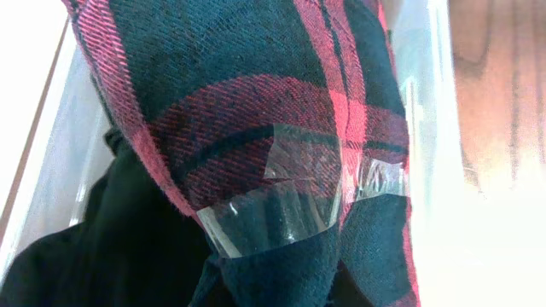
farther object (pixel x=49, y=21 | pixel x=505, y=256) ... pixel x=49, y=21
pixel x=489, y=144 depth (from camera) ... 254 mm
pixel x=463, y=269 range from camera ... 233 mm
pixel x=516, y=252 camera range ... 228 mm
